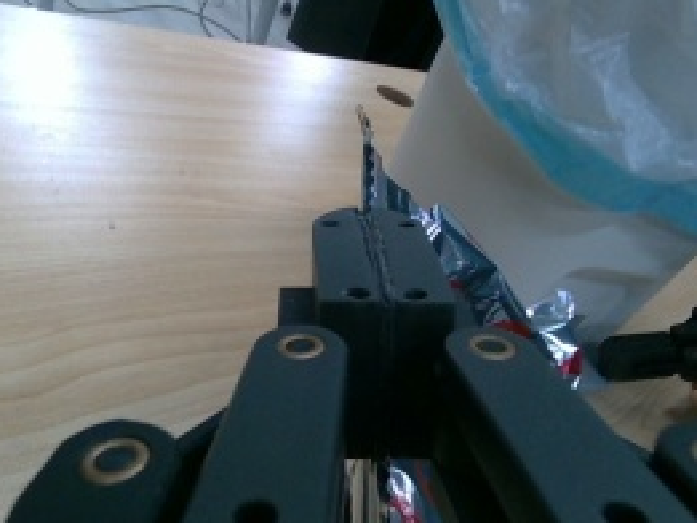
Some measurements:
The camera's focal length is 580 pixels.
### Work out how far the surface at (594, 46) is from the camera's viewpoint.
It's about 24.8 cm away.

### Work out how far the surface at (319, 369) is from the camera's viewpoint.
It's about 7.3 cm away.

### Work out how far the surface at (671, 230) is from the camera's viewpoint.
It's about 30.4 cm away.

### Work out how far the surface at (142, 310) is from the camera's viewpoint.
It's about 27.4 cm away.

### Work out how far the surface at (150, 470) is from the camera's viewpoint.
It's about 5.7 cm away.

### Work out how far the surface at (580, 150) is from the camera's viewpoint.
It's about 25.9 cm away.

